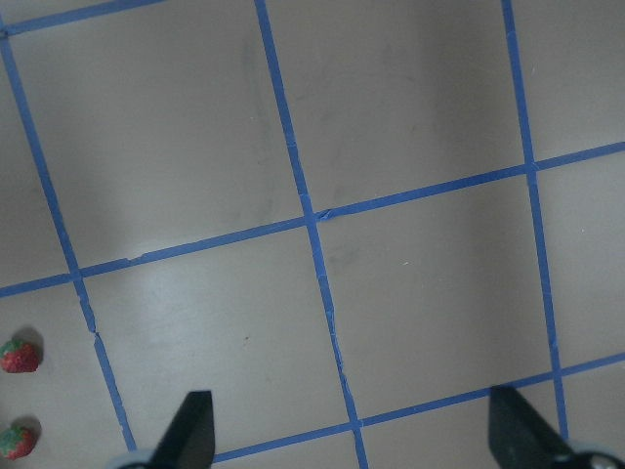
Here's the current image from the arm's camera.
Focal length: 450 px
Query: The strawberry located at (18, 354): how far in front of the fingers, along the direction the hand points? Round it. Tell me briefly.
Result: Close to 11 in.
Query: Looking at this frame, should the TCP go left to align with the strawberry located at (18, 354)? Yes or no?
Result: yes
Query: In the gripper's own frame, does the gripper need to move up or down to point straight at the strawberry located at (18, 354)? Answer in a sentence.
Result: It's down in the gripper's frame.
